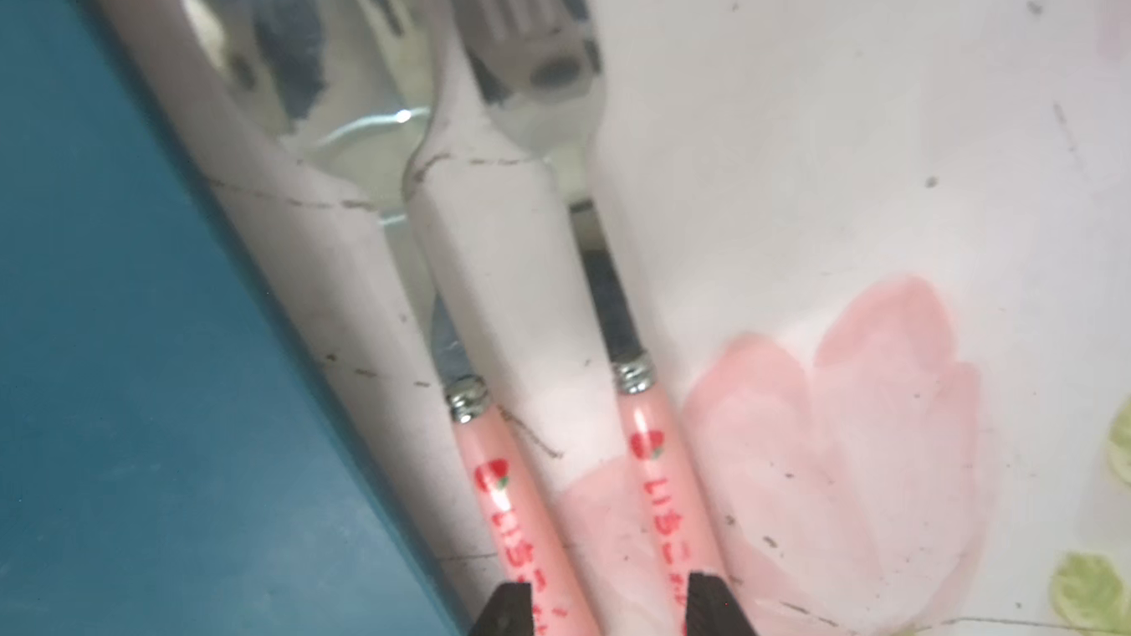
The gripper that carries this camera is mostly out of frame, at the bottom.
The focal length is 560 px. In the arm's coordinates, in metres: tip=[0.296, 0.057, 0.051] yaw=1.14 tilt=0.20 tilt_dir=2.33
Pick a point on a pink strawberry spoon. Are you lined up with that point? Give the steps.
Pink strawberry spoon: pixel (512, 510)
Where the gripper would land: (594, 475)
Gap right in the image: about -0.018 m
Gap up in the image: about 0.001 m
Image right, in the arm's axes = (cos(yaw), sin(yaw)) = (cos(1.14), sin(1.14)) = (0.418, 0.909)
Image up, in the arm's axes = (-sin(yaw), cos(yaw)) = (-0.909, 0.418)
Move = gap right * image right + gap up * image up = -0.018 * (0.418, 0.909) + 0.001 * (-0.909, 0.418) = (-0.008, -0.016) m
Target = tip + move = (0.296, 0.057) + (-0.008, -0.016) = (0.288, 0.041) m
Distance to move = sqrt((-0.008)^2 + (-0.016)^2) = 0.018 m
Lined up (within 0.02 m)? 0.018 < 0.02, so yes
